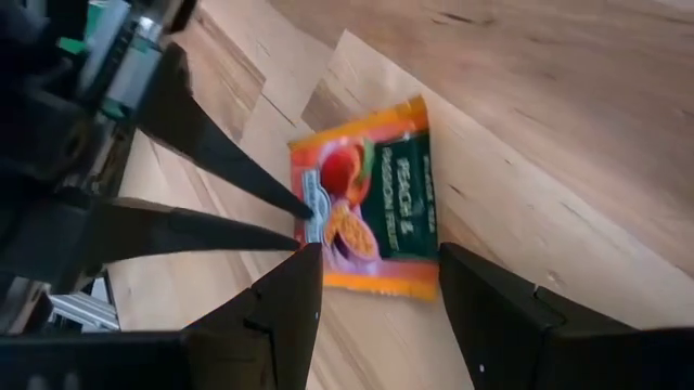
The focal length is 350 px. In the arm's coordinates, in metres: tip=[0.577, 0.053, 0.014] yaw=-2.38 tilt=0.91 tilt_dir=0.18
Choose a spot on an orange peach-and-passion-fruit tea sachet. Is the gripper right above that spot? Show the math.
Orange peach-and-passion-fruit tea sachet: pixel (362, 183)
Where the gripper would land: (408, 253)
Gap right in the image ≈ -0.019 m
Gap up in the image ≈ 0.025 m
Image right, in the arm's axes = (cos(yaw), sin(yaw)) = (cos(-2.38), sin(-2.38)) = (-0.724, -0.690)
Image up, in the arm's axes = (-sin(yaw), cos(yaw)) = (0.690, -0.724)
Move = gap right × image right + gap up × image up = -0.019 × (-0.724, -0.690) + 0.025 × (0.690, -0.724) = (0.031, -0.005) m
New position = tip + move = (0.577, 0.053) + (0.031, -0.005) = (0.608, 0.048) m
Distance to move = √(0.031² + (-0.005)²) = 0.031 m
Lined up (within 0.02 m)? 0.031 ≥ 0.02, so no
